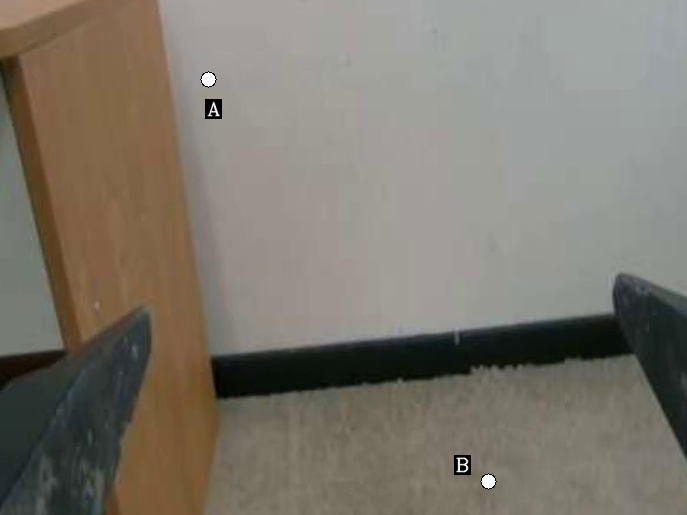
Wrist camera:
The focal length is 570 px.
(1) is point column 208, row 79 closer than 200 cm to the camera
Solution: yes
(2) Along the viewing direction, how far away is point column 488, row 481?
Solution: 68.9 cm
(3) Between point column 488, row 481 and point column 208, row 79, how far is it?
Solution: 49.3 cm
